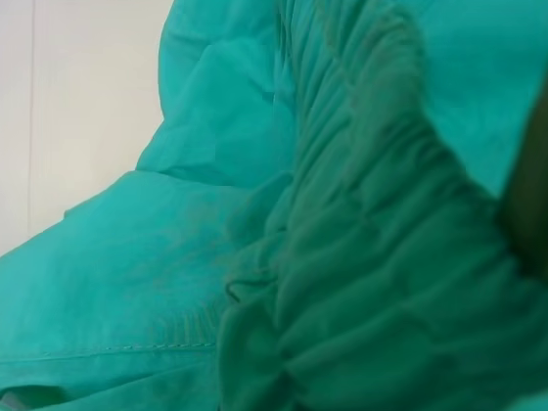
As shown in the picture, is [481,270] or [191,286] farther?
[191,286]

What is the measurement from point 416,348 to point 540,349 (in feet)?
0.084

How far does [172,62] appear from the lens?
0.182 m

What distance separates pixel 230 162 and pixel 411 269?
9.9 centimetres

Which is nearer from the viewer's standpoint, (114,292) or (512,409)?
(512,409)

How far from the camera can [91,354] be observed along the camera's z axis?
0.499 feet

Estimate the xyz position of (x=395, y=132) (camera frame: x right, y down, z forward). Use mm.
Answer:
(31, -18, 96)

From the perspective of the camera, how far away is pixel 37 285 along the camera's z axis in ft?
0.571

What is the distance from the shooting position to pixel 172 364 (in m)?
0.137

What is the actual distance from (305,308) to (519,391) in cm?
4.9

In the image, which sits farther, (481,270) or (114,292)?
(114,292)

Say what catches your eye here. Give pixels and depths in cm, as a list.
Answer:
- bunched elastic (376,277): 8.6 cm

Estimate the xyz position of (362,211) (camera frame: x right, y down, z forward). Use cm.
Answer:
(2.1, 0.2, 9.3)

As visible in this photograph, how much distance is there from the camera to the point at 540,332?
3.02 inches

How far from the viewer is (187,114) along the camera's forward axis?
0.171 meters

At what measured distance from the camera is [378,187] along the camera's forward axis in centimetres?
9.4

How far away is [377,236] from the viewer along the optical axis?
0.295 feet

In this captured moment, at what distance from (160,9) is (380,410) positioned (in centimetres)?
26.2
